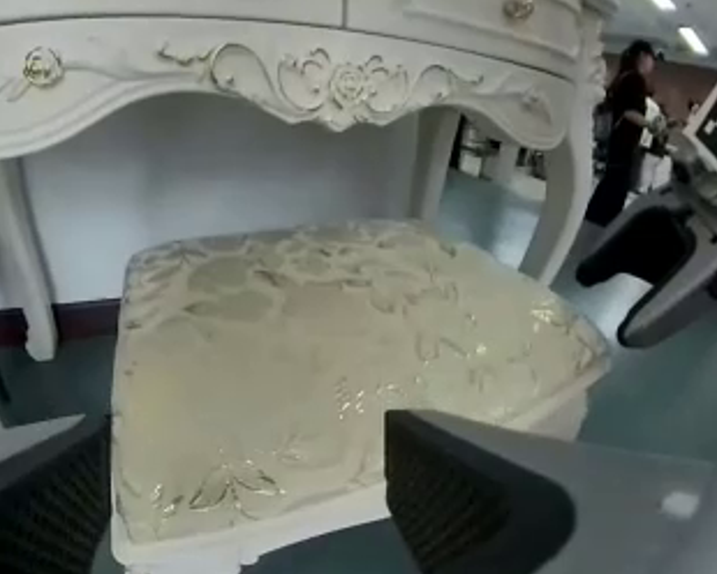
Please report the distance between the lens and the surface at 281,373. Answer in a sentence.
The depth of the surface at 281,373 is 18 cm.
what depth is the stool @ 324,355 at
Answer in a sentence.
The depth of the stool @ 324,355 is 19 cm.
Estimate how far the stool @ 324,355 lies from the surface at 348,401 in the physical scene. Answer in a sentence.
Taking depth into account, the surface at 348,401 and the stool @ 324,355 are 3 cm apart.
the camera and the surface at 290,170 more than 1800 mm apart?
nope
